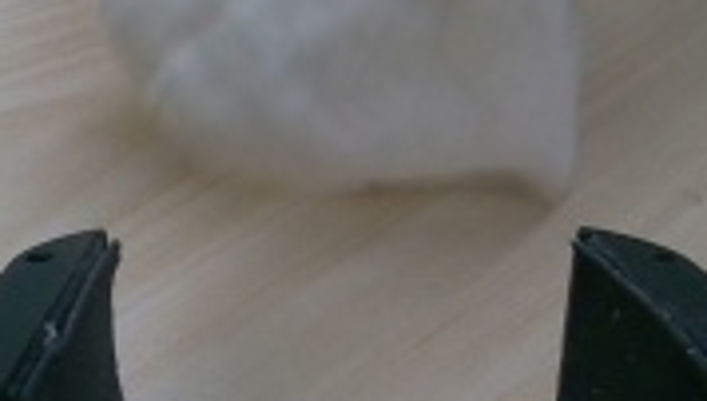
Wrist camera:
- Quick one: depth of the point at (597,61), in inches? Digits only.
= 10.6
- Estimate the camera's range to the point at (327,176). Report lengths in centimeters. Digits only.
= 19.7
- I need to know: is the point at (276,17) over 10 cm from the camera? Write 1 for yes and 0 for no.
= 1
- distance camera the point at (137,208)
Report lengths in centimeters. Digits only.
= 18.1
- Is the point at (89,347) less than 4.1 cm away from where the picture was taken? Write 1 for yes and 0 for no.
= 0
